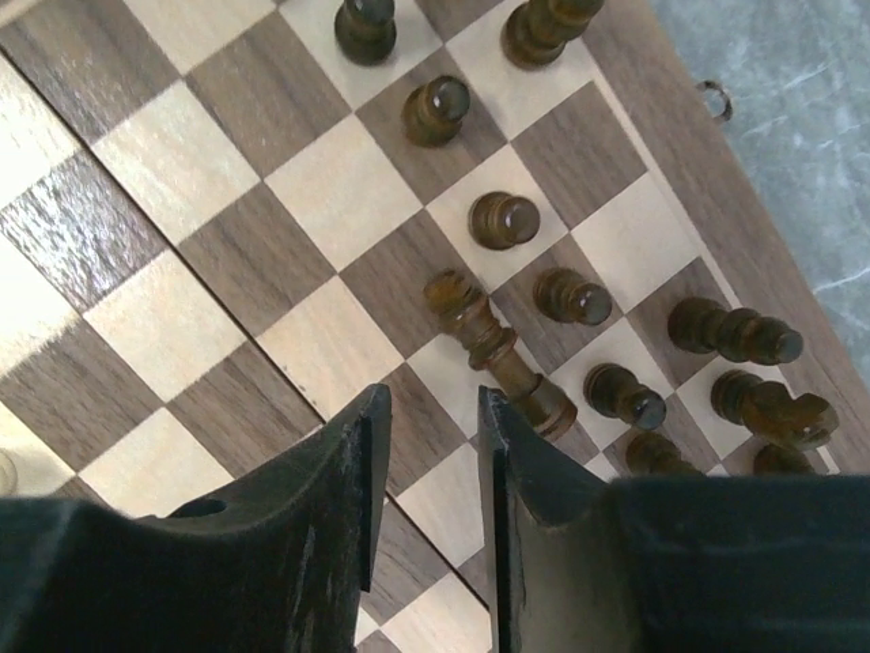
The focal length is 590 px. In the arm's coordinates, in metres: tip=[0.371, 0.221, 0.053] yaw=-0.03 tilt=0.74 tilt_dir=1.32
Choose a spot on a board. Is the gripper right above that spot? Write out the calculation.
Board: at (167, 221)
Spot straight below the gripper: (423, 378)
Gap right in the picture ≈ -0.065 m
Gap up in the picture ≈ 0.045 m
Picture right, in the arm's axes = (cos(yaw), sin(yaw)) = (cos(-0.03), sin(-0.03)) = (1.000, -0.030)
Picture up, in the arm's axes = (-sin(yaw), cos(yaw)) = (0.030, 1.000)
Move = gap right · picture right + gap up · picture up = -0.065 · (1.000, -0.030) + 0.045 · (0.030, 1.000) = (-0.064, 0.047) m
New position = tip + move = (0.371, 0.221) + (-0.064, 0.047) = (0.307, 0.268) m
Distance to move = √((-0.064)² + 0.047²) = 0.079 m
Lined up (within 0.02 m)? 0.079 ≥ 0.02, so no
